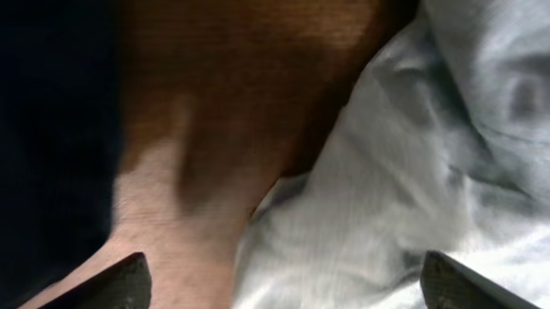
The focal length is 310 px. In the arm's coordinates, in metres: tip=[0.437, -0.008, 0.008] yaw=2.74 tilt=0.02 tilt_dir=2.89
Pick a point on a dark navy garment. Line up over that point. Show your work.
Dark navy garment: pixel (45, 188)
Where the gripper would land: (285, 266)
Error right in the picture ≈ -0.052 m
Error up in the picture ≈ 0.036 m
Picture right, in the arm's axes = (cos(yaw), sin(yaw)) = (cos(2.74), sin(2.74)) = (-0.920, 0.391)
Picture up, in the arm's axes = (-sin(yaw), cos(yaw)) = (-0.391, -0.920)
Move = error right · picture right + error up · picture up = -0.052 · (-0.920, 0.391) + 0.036 · (-0.391, -0.920) = (0.034, -0.053) m
Goal = tip + move = (0.437, -0.008) + (0.034, -0.053) = (0.471, -0.061) m
Distance to move = √(0.034² + (-0.053)²) = 0.063 m
Lined up to begin with (within 0.02 m)? 0.063 ≥ 0.02, so no
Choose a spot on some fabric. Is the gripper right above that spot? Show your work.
Fabric: pixel (450, 173)
Where the gripper would land: (285, 266)
Error right in the picture ≈ 0.044 m
Error up in the picture ≈ 0.033 m
Picture right, in the arm's axes = (cos(yaw), sin(yaw)) = (cos(2.74), sin(2.74)) = (-0.920, 0.391)
Picture up, in the arm's axes = (-sin(yaw), cos(yaw)) = (-0.391, -0.920)
Move = error right · picture right + error up · picture up = 0.044 · (-0.920, 0.391) + 0.033 · (-0.391, -0.920) = (-0.053, -0.013) m
Goal = tip + move = (0.437, -0.008) + (-0.053, -0.013) = (0.384, -0.021) m
Distance to move = √((-0.053)² + (-0.013)²) = 0.055 m
Lined up (within 0.02 m)? 0.055 ≥ 0.02, so no
